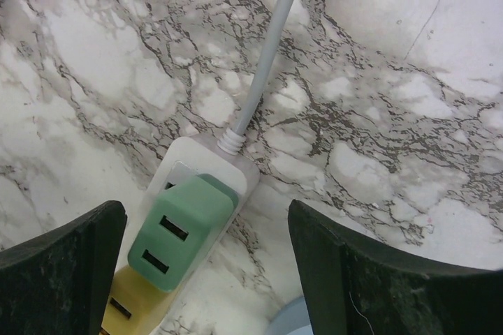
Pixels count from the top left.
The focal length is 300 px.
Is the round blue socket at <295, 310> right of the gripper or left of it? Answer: Right
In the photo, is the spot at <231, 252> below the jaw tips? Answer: Yes
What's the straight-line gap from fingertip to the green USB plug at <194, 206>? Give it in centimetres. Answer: Approximately 3.1 cm
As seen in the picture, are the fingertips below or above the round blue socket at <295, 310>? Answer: Above
